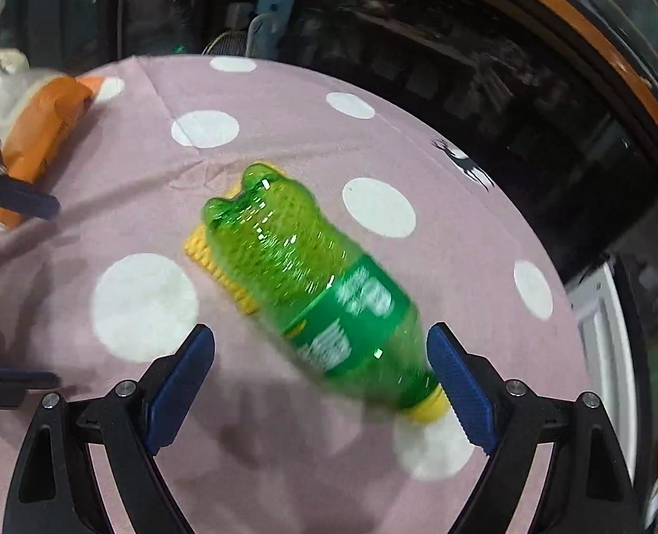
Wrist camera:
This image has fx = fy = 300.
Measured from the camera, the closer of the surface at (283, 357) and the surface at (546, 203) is the surface at (283, 357).
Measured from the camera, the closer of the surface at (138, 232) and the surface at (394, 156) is the surface at (138, 232).
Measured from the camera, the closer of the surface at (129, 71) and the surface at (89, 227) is the surface at (89, 227).
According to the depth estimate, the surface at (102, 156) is 19.2 centimeters from the camera.
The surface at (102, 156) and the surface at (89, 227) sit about 8.2 centimeters from each other.
